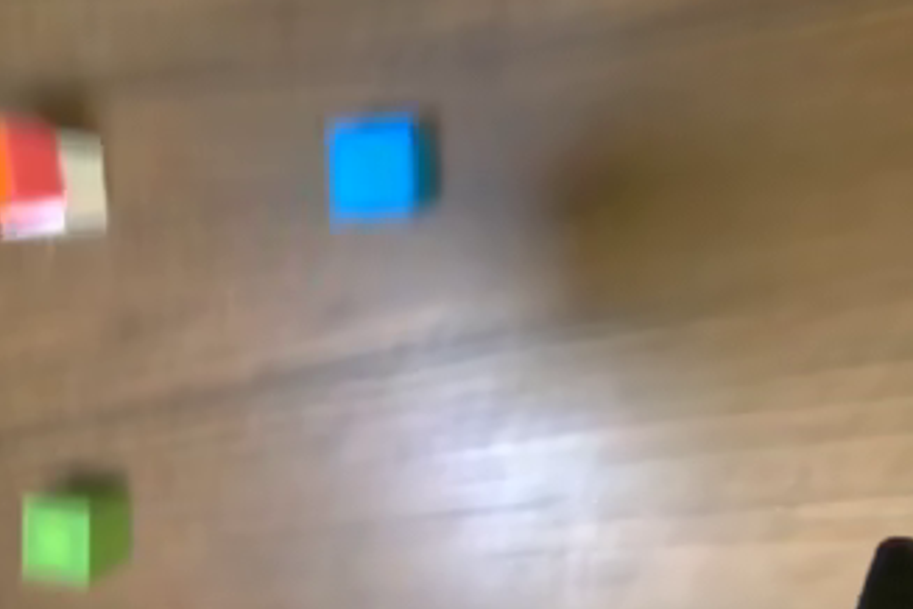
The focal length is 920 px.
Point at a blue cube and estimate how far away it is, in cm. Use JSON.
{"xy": [378, 166], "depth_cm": 27.2}
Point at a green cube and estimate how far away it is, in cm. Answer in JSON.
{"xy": [76, 534], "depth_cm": 30.5}
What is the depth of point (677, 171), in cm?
27.8
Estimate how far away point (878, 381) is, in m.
0.269
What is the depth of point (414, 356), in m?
0.301
